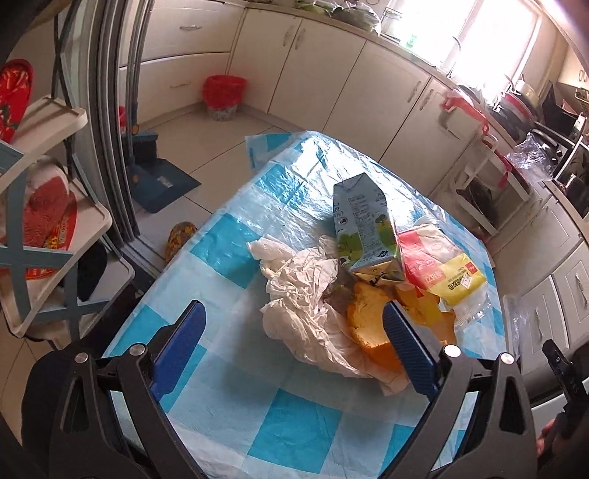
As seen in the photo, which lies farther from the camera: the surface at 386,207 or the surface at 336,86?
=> My answer is the surface at 336,86.
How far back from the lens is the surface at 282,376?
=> 13.8 cm, roughly.
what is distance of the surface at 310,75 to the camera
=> 99.1 cm or so.
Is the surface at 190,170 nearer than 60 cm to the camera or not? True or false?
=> False.
